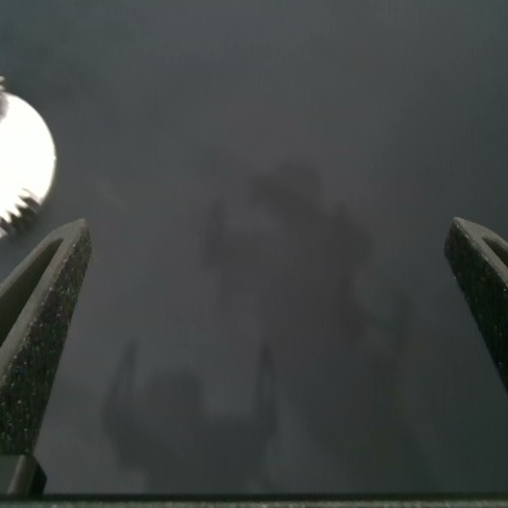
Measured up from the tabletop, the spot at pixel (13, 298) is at 27.1 cm.
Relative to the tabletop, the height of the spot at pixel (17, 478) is 30.4 cm.
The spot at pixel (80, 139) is 0.0 cm above the tabletop.
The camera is 36.8 cm above the tabletop.
